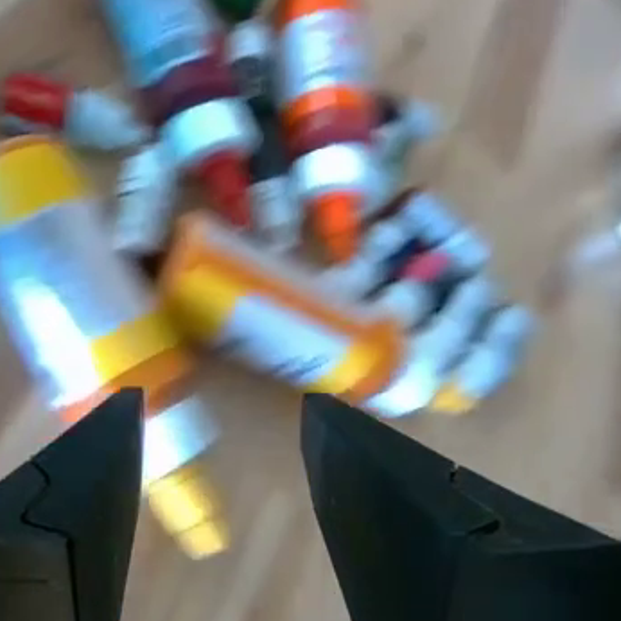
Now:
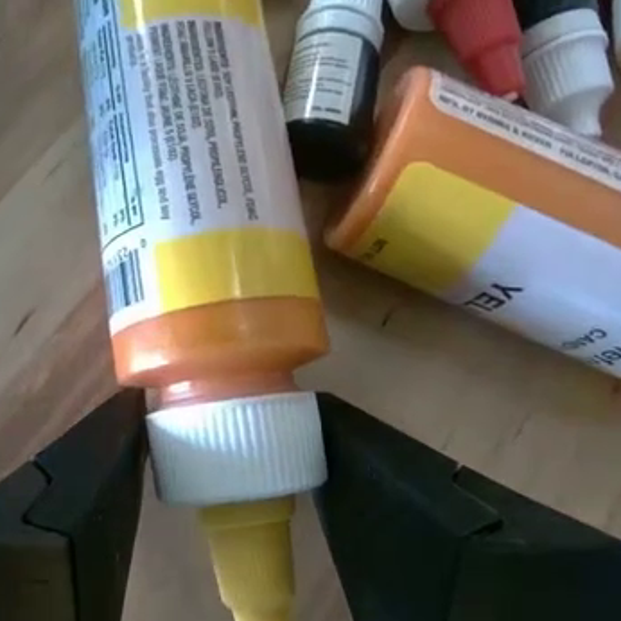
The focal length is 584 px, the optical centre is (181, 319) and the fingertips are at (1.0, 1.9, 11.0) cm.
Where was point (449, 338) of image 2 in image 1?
[215, 371]
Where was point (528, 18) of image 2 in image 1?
[250, 180]
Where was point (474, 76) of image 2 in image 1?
[225, 210]
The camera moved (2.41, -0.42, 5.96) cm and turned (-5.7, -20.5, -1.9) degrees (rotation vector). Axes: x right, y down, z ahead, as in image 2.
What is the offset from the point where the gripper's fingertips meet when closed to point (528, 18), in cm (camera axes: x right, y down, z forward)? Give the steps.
Same point in image 1: (250, 180)
Lens distortion: small
Corrected for the turn = (250, 180) rotated by (5.7, 20.5, 1.9) degrees = (495, 102)
Parallax in y = 102 − 18 = 84 px
Pixels from centre = 102 − 319 = -217 px
Depth = (focal length × move down − pixels from centre × move ahead) / parallax = (584 × (-0.42) − (-217) × 5.96) / 84 = (-245.28 − (-1293.32)) / 84 = 1048.04 / 84 = 12.5 cm
Right of the camera ≈ 7.6 cm
Down from the camera ≈ -6.6 cm
From the fingertips = (right, down, depth) − fingertips = (7.6, -6.6, 12.5) − (1.0, 1.9, 11.0) = (6.6, -8.5, 1.5) cm
Between the fingers? no
